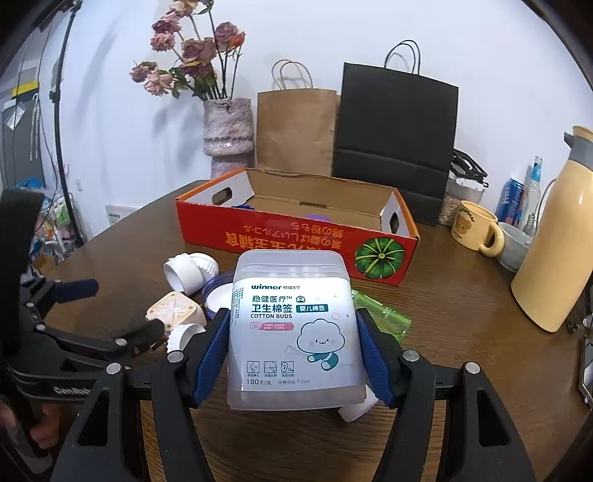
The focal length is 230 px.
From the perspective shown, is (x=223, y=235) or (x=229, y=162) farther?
(x=229, y=162)

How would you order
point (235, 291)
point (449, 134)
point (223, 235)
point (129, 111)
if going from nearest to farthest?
point (235, 291)
point (223, 235)
point (449, 134)
point (129, 111)

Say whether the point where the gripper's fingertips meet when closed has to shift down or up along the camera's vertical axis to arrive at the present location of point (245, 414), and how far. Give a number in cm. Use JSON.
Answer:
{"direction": "down", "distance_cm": 8.3}

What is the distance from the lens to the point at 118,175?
78.5cm

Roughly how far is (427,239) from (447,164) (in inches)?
6.73

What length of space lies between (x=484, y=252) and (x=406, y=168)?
0.240 metres

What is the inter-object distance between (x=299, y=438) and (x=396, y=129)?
498 millimetres

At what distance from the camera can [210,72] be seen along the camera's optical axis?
1.198ft

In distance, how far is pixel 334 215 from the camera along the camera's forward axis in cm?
43.9

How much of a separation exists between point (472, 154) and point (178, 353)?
0.687 m

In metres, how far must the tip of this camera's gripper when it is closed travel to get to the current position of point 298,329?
0.034

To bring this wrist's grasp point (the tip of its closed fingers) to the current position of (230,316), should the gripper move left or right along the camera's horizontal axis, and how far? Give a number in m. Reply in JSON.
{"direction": "left", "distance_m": 0.031}

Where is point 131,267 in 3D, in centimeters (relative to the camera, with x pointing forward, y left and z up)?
(26.9, 23.4, -2.4)

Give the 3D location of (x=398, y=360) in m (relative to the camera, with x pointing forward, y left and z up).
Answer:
(0.071, -0.039, -0.041)

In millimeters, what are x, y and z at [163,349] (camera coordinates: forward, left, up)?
(170, 119, -91)

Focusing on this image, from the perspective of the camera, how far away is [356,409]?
12.0cm

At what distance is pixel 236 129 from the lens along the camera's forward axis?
18.58 inches

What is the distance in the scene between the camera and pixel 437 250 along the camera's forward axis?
0.348m

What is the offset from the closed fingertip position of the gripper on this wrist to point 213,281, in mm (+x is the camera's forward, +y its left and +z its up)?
(110, 90, 2)

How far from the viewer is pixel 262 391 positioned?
0.077m

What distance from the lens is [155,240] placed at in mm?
333

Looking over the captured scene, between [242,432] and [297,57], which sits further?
[297,57]

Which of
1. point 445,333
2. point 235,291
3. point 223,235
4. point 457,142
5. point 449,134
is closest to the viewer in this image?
point 235,291

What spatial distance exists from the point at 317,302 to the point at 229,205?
1.174 ft

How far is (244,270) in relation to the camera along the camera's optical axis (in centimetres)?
11.4

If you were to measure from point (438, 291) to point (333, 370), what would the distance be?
247 mm

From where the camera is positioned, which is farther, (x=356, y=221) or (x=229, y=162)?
(x=229, y=162)
